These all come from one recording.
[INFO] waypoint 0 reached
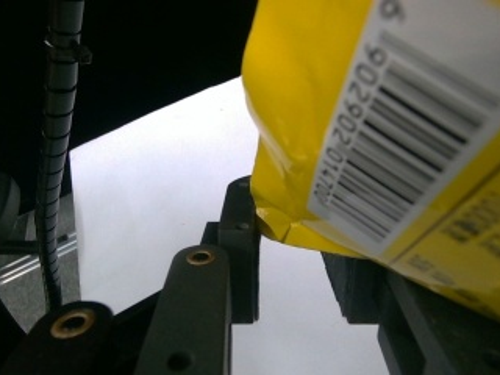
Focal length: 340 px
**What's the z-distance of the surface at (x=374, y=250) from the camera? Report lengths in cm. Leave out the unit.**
6.3

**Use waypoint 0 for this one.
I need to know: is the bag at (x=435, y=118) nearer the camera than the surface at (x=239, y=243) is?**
yes

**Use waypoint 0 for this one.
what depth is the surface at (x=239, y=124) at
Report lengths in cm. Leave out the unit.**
35.3

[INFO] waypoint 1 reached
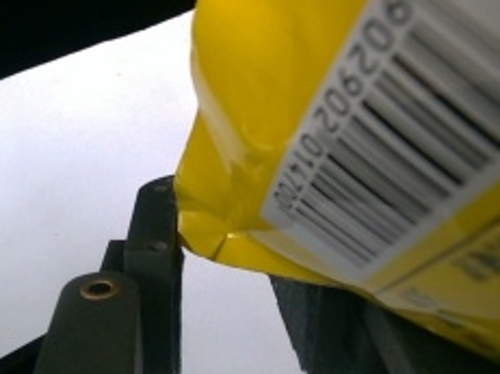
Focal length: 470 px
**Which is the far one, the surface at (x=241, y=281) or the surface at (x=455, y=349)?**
surface at (x=241, y=281)

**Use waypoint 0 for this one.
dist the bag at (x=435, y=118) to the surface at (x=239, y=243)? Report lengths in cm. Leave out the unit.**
5.1

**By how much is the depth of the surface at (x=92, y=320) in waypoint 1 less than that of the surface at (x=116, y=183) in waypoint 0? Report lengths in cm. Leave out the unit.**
27.7

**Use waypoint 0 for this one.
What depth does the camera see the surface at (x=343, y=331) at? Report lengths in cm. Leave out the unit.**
19.5

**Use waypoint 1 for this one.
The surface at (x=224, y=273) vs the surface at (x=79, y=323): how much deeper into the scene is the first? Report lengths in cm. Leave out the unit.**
17.9

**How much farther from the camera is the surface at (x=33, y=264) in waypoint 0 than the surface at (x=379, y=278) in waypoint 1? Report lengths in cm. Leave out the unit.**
114.7

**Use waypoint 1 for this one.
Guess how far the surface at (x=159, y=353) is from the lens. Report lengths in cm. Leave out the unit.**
8.1

